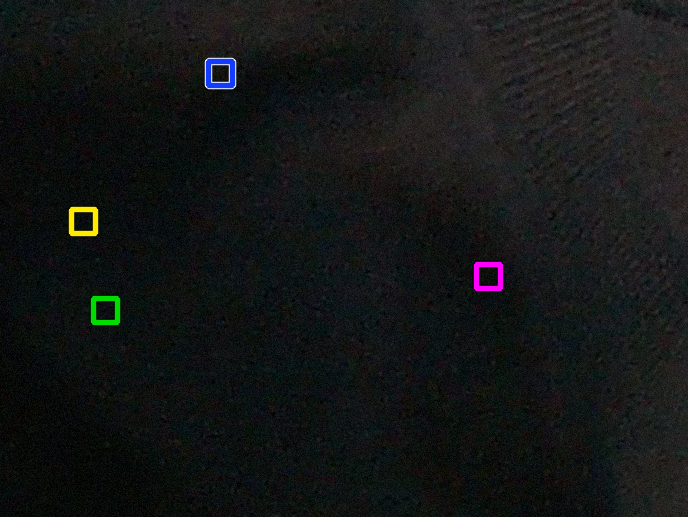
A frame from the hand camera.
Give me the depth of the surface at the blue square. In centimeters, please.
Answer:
approx. 8.0cm
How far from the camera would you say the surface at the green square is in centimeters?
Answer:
approx. 8.0cm
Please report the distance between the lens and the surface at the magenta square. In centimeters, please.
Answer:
approx. 8.9cm
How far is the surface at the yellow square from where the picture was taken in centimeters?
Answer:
approx. 8.0cm
